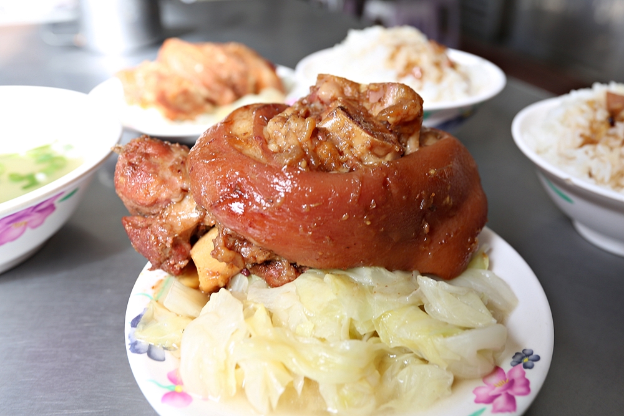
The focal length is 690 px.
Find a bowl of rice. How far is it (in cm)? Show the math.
Location: (409, 67)
Endpoints: (304, 58), (500, 90)
Apparent span = √((500 - 304)² + (90 - 58)²) = 199 px
True span ≈ 13.0 cm
Distance from the camera = focal length · true span / apparent span = 690 · 13.0 / 199 = 45.1 cm
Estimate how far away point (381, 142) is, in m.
0.262
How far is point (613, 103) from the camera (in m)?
0.363
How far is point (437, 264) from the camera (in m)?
0.279
